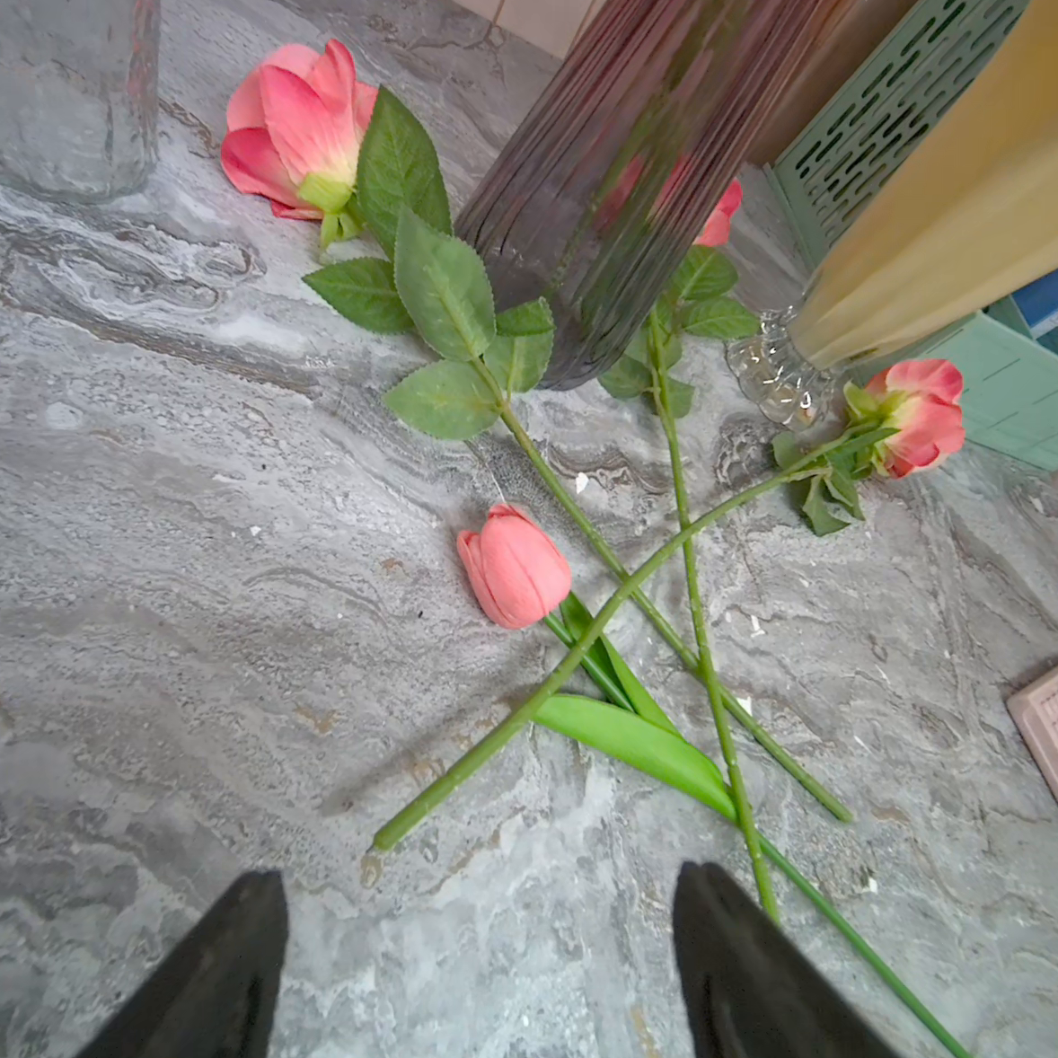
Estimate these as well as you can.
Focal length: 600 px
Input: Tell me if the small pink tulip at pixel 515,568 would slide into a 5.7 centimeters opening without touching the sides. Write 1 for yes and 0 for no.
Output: 1
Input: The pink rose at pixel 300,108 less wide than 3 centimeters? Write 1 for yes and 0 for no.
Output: 0
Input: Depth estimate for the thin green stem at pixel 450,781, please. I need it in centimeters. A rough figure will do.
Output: 18 centimeters.
